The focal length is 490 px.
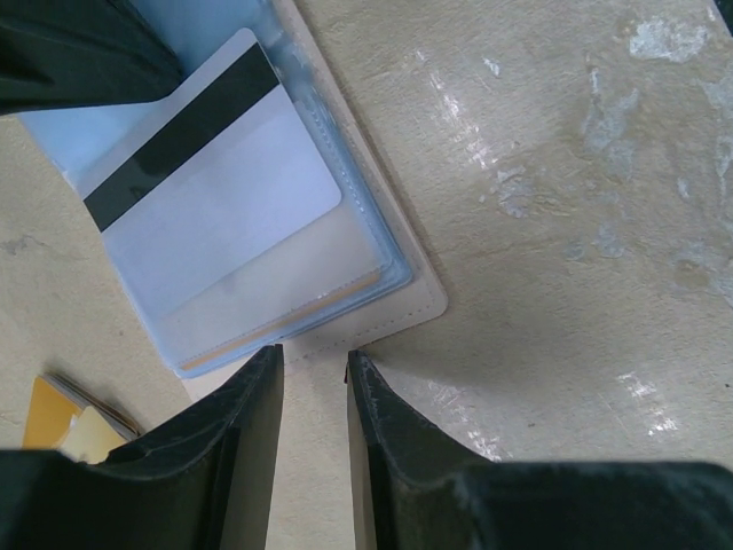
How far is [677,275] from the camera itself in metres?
0.122

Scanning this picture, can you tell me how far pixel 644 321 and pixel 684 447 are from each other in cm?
3.7

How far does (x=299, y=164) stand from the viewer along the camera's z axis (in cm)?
14.1

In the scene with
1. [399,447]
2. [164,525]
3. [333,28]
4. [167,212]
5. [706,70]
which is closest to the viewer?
[164,525]

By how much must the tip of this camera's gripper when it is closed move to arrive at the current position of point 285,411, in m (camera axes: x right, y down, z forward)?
(-0.013, 0.023, 0.026)

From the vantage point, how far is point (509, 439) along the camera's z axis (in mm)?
148

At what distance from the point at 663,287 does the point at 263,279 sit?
0.111 meters

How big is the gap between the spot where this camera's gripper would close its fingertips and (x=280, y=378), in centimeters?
2.2

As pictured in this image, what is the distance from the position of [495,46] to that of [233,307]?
0.358 ft

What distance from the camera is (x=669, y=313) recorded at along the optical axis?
125mm

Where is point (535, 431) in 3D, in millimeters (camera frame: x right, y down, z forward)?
(49, 46, 145)

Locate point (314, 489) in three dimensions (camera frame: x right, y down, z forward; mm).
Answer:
(-19, 79, 179)

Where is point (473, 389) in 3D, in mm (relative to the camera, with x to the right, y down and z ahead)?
(31, 34, 147)

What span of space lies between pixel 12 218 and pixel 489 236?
0.615ft

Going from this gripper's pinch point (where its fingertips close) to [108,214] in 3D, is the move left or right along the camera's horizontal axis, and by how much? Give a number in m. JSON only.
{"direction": "left", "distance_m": 0.075}

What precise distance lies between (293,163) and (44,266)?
0.126 metres

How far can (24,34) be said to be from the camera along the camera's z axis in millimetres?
100

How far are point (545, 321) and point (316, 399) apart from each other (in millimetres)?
79

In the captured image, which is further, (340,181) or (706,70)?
(340,181)

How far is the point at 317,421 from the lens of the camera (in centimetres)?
17.0

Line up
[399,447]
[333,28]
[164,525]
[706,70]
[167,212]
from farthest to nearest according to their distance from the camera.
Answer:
[167,212] → [333,28] → [706,70] → [399,447] → [164,525]

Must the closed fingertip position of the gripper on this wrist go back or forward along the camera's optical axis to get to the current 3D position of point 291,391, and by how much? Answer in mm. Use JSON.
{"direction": "forward", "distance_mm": 22}

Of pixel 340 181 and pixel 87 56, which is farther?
pixel 340 181

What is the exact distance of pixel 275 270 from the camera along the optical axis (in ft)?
0.506

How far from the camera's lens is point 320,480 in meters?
0.177

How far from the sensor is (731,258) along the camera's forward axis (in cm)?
11.8

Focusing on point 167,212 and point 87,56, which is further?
point 167,212
